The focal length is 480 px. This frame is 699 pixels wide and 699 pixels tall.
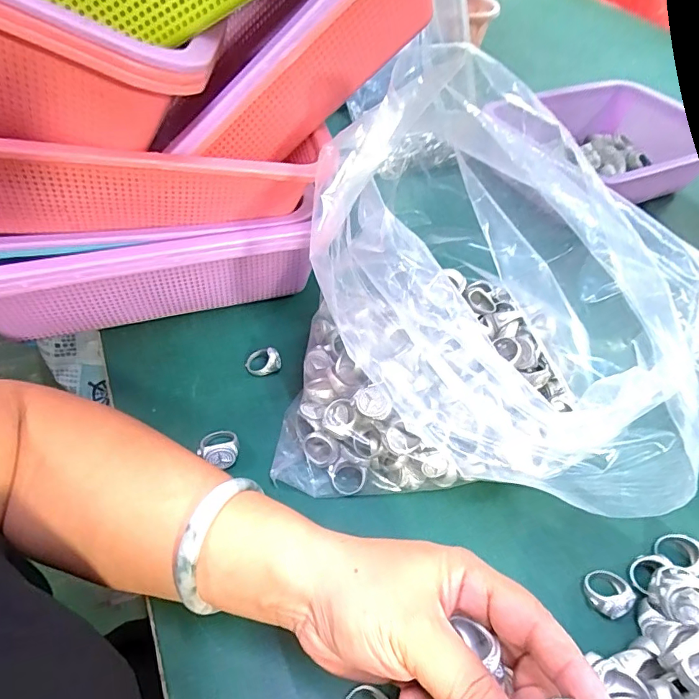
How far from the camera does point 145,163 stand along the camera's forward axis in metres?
0.286

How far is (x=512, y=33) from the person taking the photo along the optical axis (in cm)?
104.1

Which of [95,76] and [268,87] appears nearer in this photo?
[95,76]

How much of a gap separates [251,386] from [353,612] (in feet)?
0.698

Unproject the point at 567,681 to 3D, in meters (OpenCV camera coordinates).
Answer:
(0.081, 0.124, 0.173)

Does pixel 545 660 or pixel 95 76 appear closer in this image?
pixel 545 660

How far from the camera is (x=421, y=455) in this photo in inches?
11.73

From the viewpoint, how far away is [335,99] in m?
0.361

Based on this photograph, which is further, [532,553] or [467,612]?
[532,553]

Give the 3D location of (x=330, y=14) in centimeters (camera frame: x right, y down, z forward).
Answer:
(-1.2, -19.8, 29.7)

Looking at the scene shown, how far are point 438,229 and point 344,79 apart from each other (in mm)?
126

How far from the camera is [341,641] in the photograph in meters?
0.187

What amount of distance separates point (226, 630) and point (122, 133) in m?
0.283

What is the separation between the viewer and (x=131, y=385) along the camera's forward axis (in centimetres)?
35.3

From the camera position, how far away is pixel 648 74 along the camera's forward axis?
0.962m

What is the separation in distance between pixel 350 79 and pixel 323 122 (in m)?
0.034

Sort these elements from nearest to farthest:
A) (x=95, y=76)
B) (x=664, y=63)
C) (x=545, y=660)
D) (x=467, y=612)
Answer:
(x=545, y=660) < (x=467, y=612) < (x=95, y=76) < (x=664, y=63)

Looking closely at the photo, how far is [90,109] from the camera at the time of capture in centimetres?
26.0

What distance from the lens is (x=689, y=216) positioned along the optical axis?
23.90 inches

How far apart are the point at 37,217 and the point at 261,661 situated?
0.971 ft

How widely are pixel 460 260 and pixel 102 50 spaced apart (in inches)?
10.60

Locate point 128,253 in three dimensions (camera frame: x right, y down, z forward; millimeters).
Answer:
(-148, -63, 320)

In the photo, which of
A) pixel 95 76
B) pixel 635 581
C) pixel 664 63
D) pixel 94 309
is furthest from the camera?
pixel 664 63
